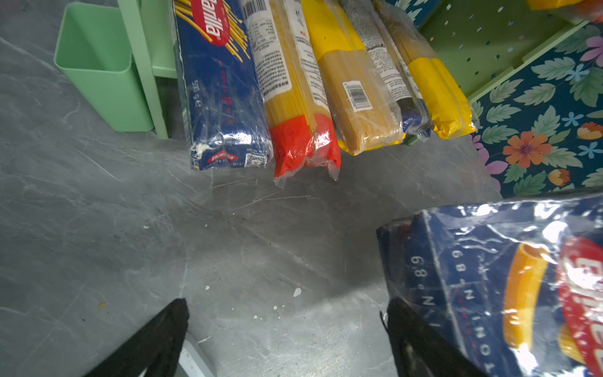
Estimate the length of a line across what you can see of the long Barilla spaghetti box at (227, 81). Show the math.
True size ≈ 6.6 cm
Opposite edges: (179, 91), (256, 76)
Size in the image = √((256 − 179)² + (91 − 76)²) = 78 px
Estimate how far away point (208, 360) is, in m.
0.234
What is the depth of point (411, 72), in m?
0.330
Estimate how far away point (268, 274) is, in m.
0.291
